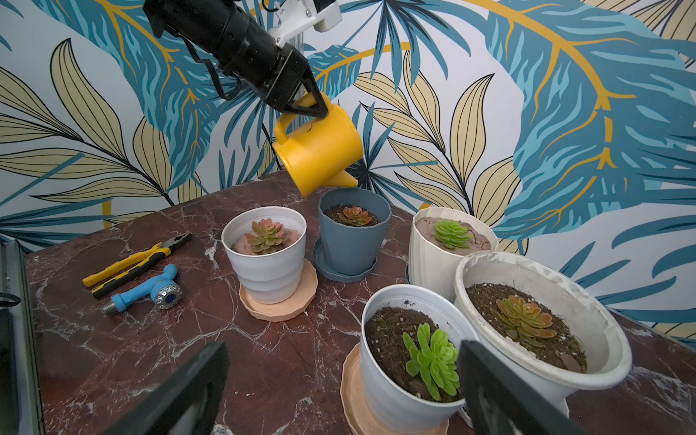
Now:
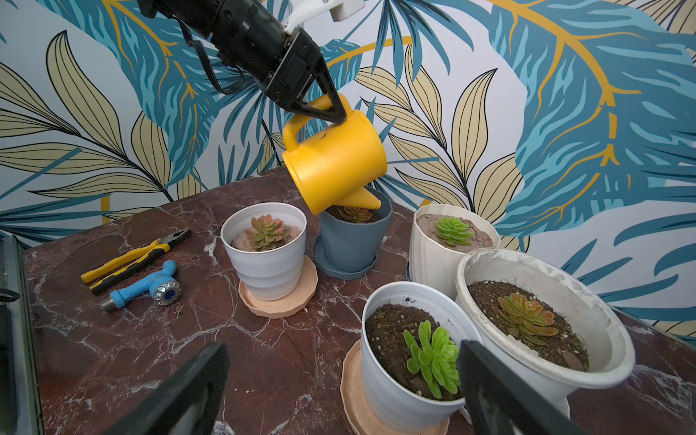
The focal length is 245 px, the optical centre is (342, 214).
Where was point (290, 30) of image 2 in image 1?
moved
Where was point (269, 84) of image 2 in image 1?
moved
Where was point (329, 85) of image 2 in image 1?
moved
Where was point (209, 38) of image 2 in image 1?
moved
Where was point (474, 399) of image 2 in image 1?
on the gripper
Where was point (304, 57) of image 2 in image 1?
moved
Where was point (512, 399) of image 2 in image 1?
on the gripper
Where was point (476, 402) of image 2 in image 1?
on the gripper
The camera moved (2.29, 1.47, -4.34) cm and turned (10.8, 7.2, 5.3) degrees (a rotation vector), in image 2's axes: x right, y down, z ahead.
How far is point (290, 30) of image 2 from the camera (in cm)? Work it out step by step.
Same point in image 1: it moved, so can't triangulate
Depth ~ 26.2 cm
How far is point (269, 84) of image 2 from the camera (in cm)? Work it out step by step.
Same point in image 1: it moved, so can't triangulate
Depth ~ 26.7 cm
